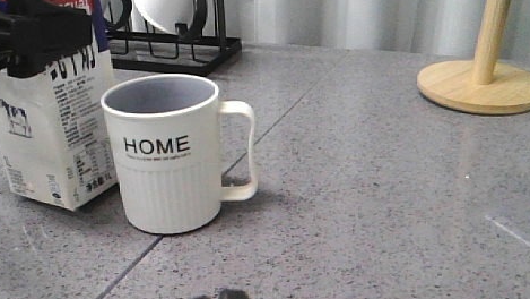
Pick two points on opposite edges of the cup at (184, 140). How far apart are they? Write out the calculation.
Actual size ≈ 11.5 cm
Edge pixels: (170, 74), (202, 225)
Apparent size = √((202 - 170)² + (225 - 74)²) = 154 px
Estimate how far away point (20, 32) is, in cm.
33.0
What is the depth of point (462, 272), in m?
0.352
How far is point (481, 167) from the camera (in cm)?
46.3
